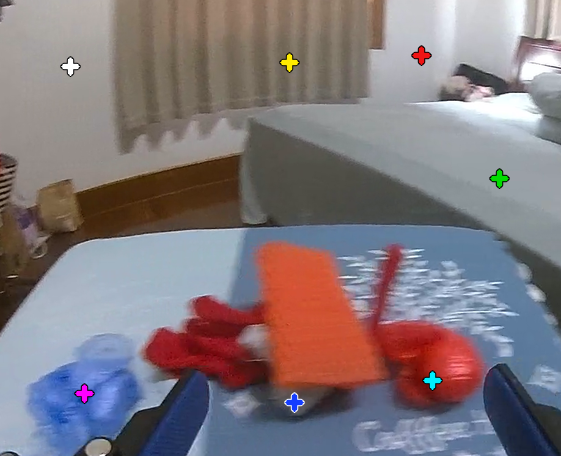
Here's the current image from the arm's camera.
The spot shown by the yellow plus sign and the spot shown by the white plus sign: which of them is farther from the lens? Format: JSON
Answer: {"result": "spot shown by the yellow plus sign"}
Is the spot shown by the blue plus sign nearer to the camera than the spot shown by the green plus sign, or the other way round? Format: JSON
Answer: {"result": "spot shown by the blue plus sign"}
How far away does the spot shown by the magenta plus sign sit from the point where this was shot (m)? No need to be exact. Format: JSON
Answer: {"result_m": 0.2}
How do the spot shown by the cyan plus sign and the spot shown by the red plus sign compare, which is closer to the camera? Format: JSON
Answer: {"result": "spot shown by the cyan plus sign"}
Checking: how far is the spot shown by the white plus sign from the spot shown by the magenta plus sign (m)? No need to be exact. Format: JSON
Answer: {"result_m": 2.0}
